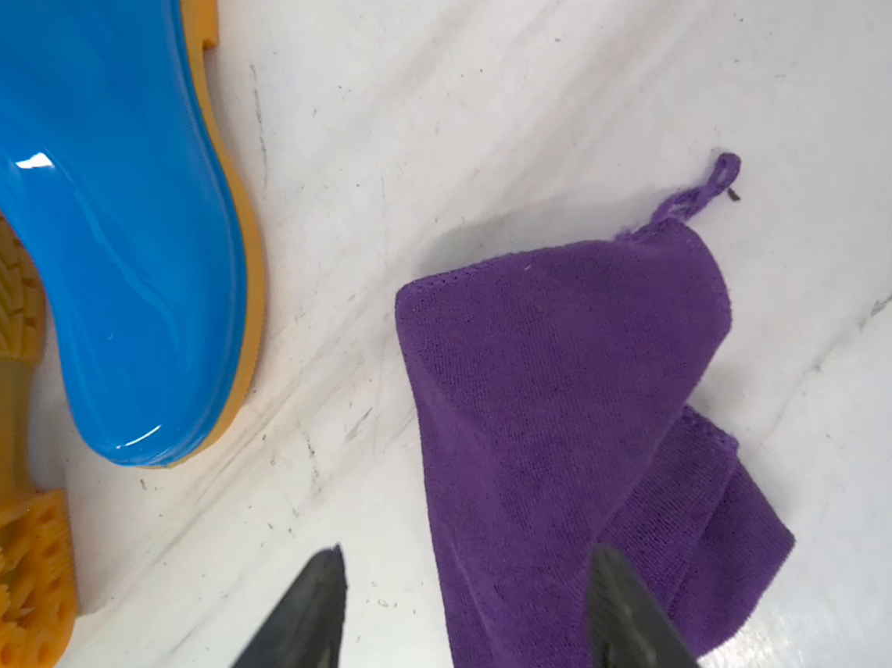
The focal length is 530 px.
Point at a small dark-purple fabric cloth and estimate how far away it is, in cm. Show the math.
Pixel: (557, 344)
Endpoints: (425, 485), (729, 436)
Size in pixels = √((729 - 425)² + (485 - 436)²) = 308 px
Actual size ≈ 10.3 cm
Distance from the camera = focal length · actual size / size in pixels = 530 · 10.3 / 308 = 17.7 cm
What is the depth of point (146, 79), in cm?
20.3
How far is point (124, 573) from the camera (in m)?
0.232
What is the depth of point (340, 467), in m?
0.214
